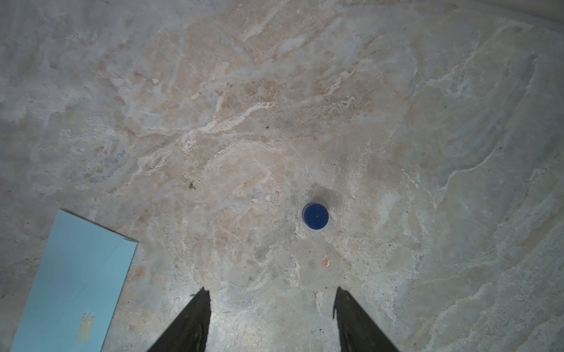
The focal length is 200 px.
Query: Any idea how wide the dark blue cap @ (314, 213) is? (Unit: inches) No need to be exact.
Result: about 1 in
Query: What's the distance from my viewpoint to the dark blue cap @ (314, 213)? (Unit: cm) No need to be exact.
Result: about 20 cm
